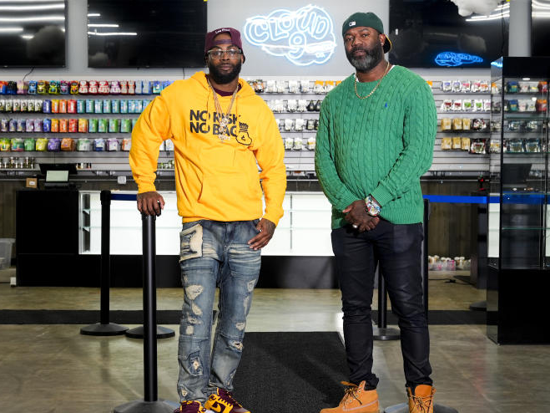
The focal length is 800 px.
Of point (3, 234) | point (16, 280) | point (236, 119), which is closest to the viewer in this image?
point (236, 119)

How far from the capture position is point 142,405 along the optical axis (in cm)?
359

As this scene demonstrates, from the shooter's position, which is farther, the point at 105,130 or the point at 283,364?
the point at 105,130

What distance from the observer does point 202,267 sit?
3231 millimetres

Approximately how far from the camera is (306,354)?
482cm

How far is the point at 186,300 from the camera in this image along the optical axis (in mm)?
3265

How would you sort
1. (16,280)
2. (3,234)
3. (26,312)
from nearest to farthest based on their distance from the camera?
(26,312)
(16,280)
(3,234)

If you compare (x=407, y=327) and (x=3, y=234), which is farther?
(x=3, y=234)

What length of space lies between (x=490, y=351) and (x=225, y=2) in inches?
273

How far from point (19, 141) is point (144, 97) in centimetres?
174

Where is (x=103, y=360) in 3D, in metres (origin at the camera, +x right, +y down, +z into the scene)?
(-1.01, 0.90, 4.65)

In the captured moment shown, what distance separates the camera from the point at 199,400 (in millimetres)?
3295

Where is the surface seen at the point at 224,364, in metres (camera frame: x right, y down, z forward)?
(-0.21, 0.67, 3.41)

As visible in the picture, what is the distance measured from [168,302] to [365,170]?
400 centimetres

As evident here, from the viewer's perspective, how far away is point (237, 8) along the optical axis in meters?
10.6

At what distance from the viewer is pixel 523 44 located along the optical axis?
10632 mm

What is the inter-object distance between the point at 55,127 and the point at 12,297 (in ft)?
12.0

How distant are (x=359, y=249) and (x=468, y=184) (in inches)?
267

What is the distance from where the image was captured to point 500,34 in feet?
34.3

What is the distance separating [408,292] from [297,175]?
21.5 ft

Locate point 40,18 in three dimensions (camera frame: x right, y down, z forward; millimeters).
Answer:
(-3111, -2487, 10493)

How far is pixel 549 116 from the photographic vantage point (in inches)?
207

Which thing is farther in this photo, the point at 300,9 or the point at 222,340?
the point at 300,9
